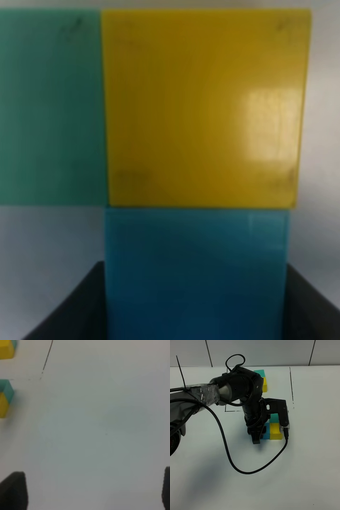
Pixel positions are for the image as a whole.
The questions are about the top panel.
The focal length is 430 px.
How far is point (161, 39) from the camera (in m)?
0.082
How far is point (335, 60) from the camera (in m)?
0.126
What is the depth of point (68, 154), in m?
0.088
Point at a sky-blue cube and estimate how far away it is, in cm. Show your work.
Location: (197, 276)
Opposite edges: (105, 273), (285, 273)
Size in pixels = 285 - 105 = 180 px
True size ~ 3.9 cm
Distance = focal length * true size / size in pixels = 430 * 3.9 / 180 = 9.3 cm
